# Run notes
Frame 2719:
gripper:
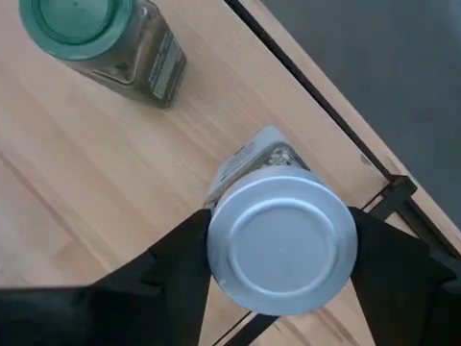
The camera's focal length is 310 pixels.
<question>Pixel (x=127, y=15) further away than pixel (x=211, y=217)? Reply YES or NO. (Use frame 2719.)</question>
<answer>YES</answer>
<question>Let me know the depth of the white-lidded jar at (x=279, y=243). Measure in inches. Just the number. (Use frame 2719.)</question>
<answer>3.5</answer>
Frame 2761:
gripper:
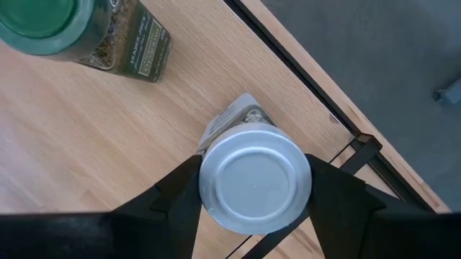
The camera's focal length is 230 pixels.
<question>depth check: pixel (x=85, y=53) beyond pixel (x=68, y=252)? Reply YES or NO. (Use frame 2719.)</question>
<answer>NO</answer>
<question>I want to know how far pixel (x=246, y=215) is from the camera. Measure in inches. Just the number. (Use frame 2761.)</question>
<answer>3.6</answer>
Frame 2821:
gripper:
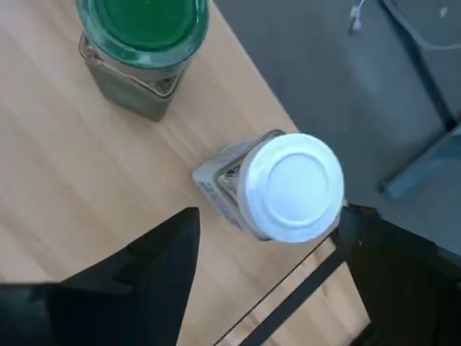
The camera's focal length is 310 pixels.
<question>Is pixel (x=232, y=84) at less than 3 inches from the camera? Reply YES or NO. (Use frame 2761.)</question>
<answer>NO</answer>
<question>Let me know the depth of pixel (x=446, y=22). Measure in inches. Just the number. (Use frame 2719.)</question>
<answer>41.6</answer>
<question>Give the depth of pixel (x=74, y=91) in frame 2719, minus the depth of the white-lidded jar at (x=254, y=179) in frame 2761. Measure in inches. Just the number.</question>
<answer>5.7</answer>
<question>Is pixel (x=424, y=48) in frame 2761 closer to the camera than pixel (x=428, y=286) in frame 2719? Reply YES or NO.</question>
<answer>NO</answer>
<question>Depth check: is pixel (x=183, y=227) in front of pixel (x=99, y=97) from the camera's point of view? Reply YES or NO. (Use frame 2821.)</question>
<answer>YES</answer>
